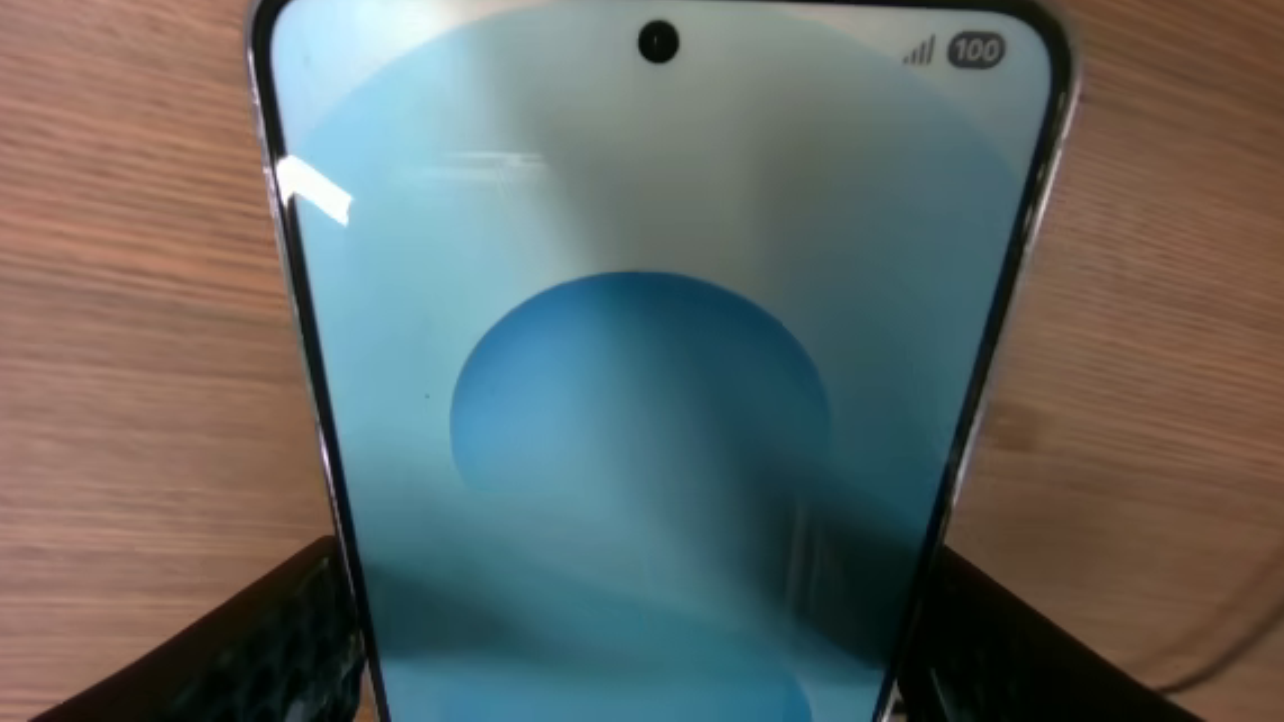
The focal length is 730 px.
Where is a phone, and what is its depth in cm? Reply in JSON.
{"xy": [655, 185], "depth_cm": 6.4}
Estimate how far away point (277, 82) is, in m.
0.061
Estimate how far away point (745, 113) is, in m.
0.061
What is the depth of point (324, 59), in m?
0.060
